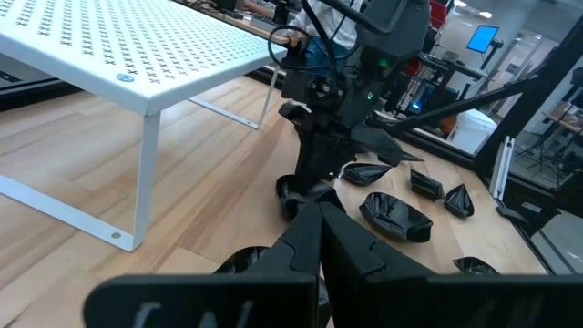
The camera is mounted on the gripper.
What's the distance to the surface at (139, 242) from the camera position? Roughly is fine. Depth: 0.25 meters.
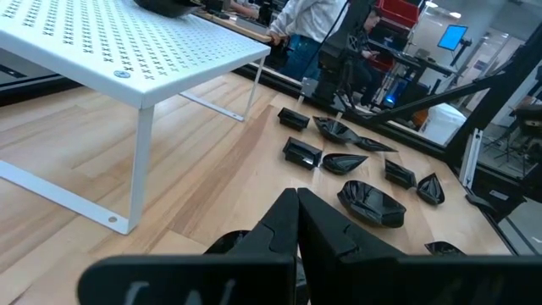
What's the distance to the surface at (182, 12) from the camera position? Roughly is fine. Depth: 0.37 meters.
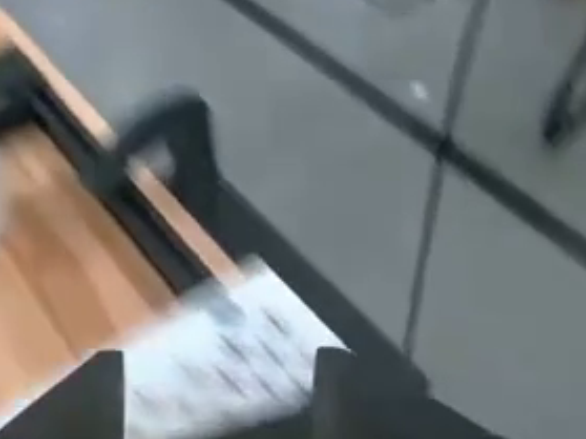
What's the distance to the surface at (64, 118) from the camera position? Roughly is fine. Depth: 0.46 meters.
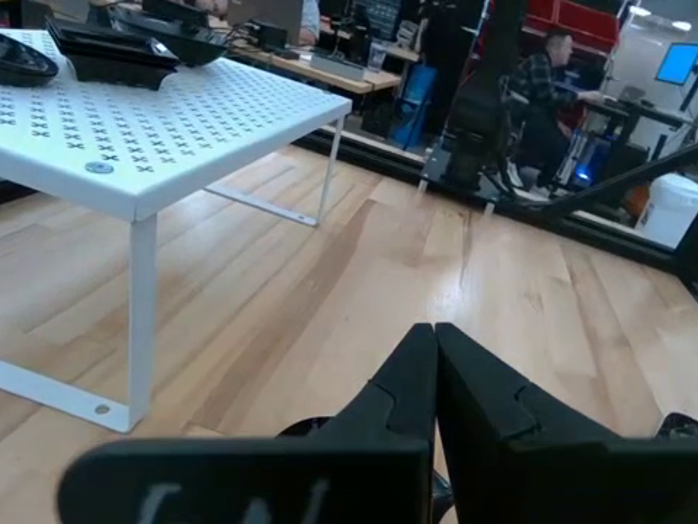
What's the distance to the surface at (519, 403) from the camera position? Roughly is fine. Depth: 0.06 meters.
